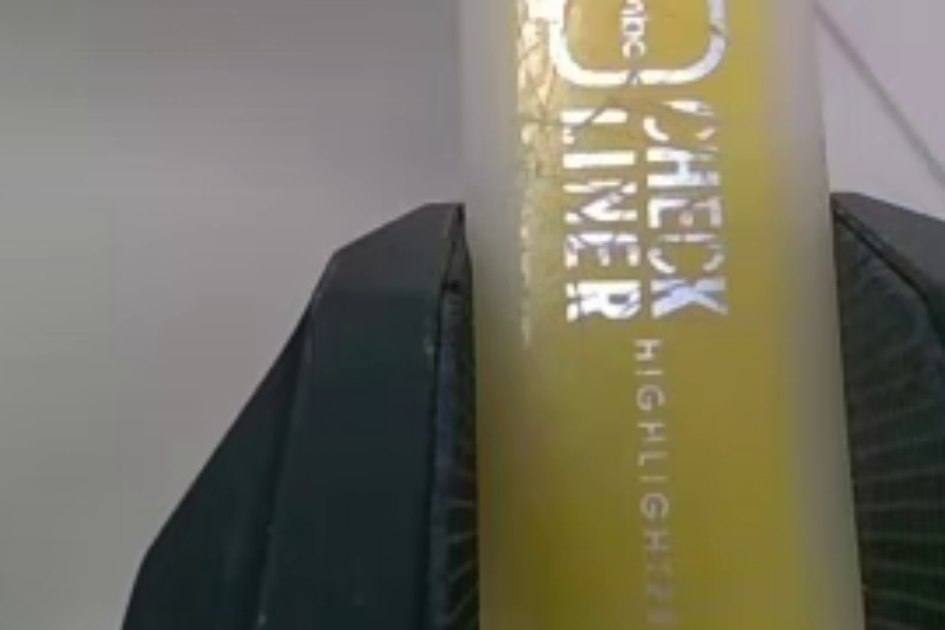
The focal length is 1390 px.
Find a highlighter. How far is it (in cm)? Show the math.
Pixel: (631, 232)
Edges: (472, 214), (829, 205)
Size in pixels = sqrt((829 - 472)^2 + (214 - 205)^2) = 357 px
True size: about 2.2 cm
Depth = focal length * true size / size in pixels = 1390 * 2.2 / 357 = 8.6 cm
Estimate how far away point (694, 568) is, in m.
0.08
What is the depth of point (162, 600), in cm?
6.2
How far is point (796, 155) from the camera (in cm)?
8.7
